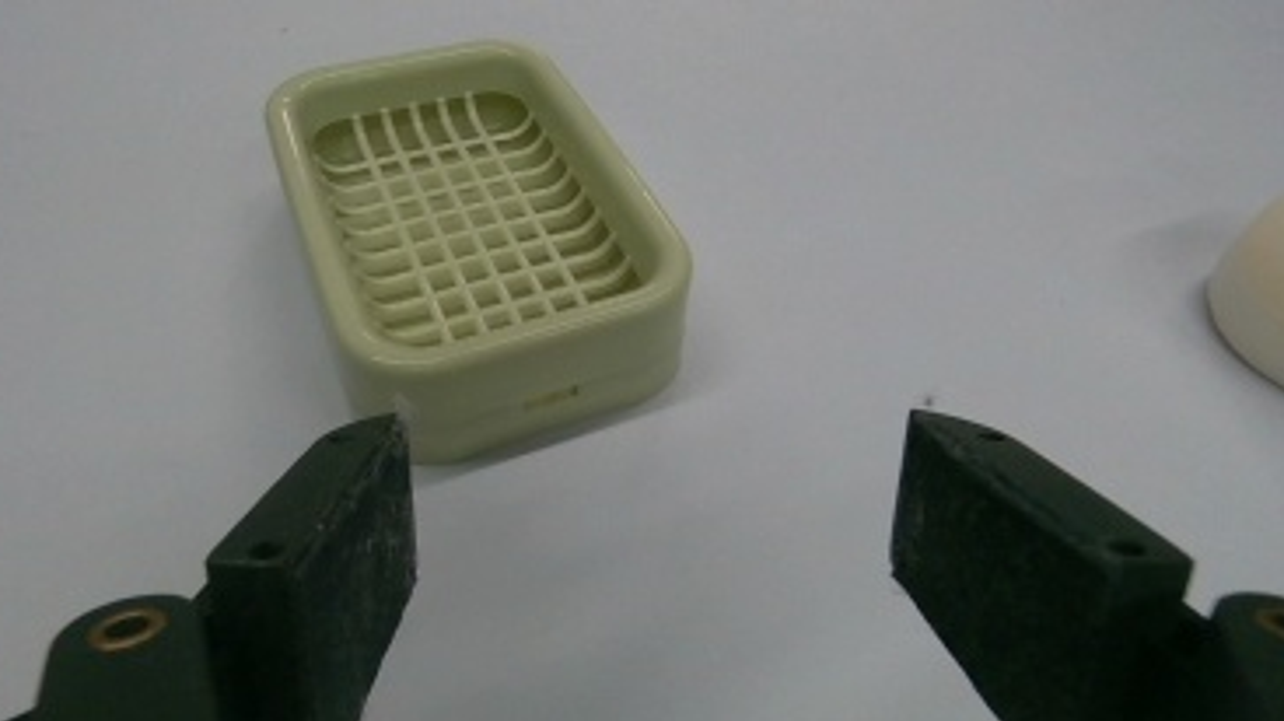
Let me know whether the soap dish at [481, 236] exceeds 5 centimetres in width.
yes
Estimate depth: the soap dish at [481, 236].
20.5 centimetres
